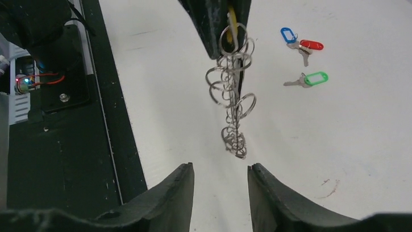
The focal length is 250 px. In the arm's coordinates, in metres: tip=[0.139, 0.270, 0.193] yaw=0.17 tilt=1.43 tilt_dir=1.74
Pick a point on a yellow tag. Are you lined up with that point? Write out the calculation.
Yellow tag: pixel (231, 12)
Going straight down, the gripper lands at: (215, 228)
Gap right in the image ≈ 0.003 m
Gap up in the image ≈ 0.062 m
Image right, in the arm's axes = (cos(yaw), sin(yaw)) = (cos(0.17), sin(0.17)) = (0.986, 0.169)
Image up, in the arm's axes = (-sin(yaw), cos(yaw)) = (-0.169, 0.986)
Move = gap right · image right + gap up · image up = 0.003 · (0.986, 0.169) + 0.062 · (-0.169, 0.986) = (-0.008, 0.062) m
Goal = tip + move = (0.139, 0.270) + (-0.008, 0.062) = (0.131, 0.332) m
Distance to move = √((-0.008)² + 0.062²) = 0.063 m
Lined up (within 0.02 m)? 0.063 ≥ 0.02, so no
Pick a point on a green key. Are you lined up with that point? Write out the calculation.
Green key: pixel (310, 79)
Going straight down, the gripper lands at: (215, 228)
Gap right in the image ≈ 0.164 m
Gap up in the image ≈ 0.254 m
Image right, in the arm's axes = (cos(yaw), sin(yaw)) = (cos(0.17), sin(0.17)) = (0.986, 0.169)
Image up, in the arm's axes = (-sin(yaw), cos(yaw)) = (-0.169, 0.986)
Move = gap right · image right + gap up · image up = 0.164 · (0.986, 0.169) + 0.254 · (-0.169, 0.986) = (0.119, 0.278) m
Goal = tip + move = (0.139, 0.270) + (0.119, 0.278) = (0.258, 0.548) m
Distance to move = √(0.119² + 0.278²) = 0.302 m
Lined up (within 0.02 m)? 0.302 ≥ 0.02, so no
